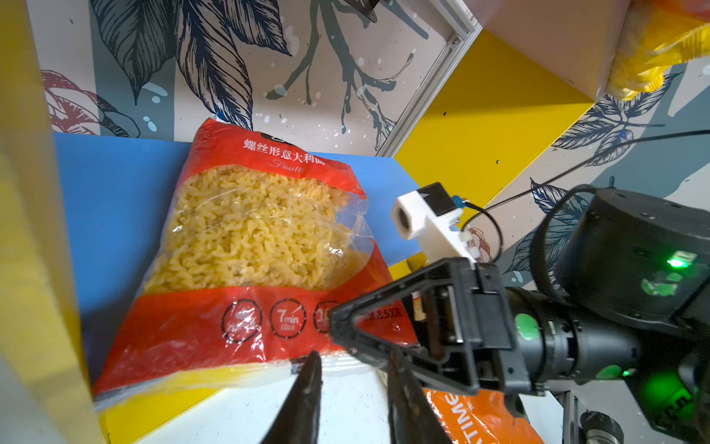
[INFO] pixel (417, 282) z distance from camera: 0.154 meters
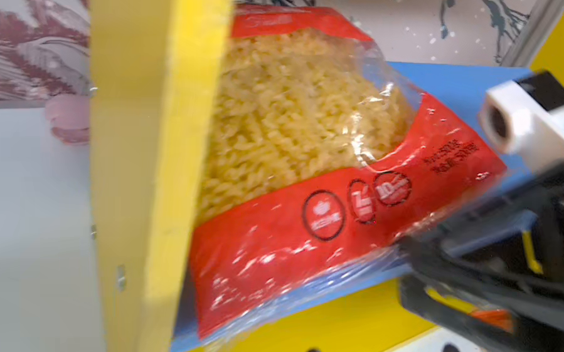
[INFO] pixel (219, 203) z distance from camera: 0.202 meters
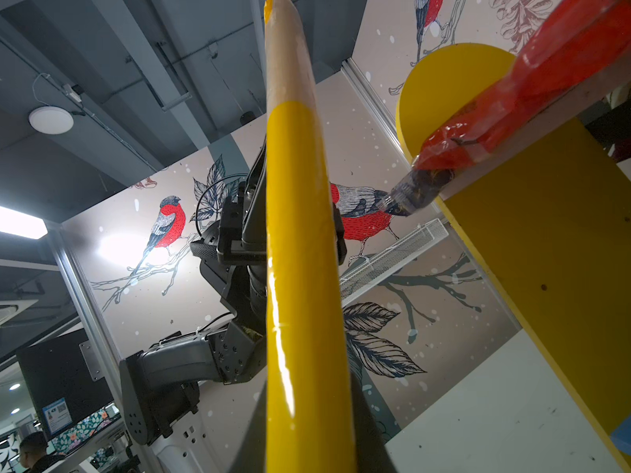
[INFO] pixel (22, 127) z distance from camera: 2.202 meters
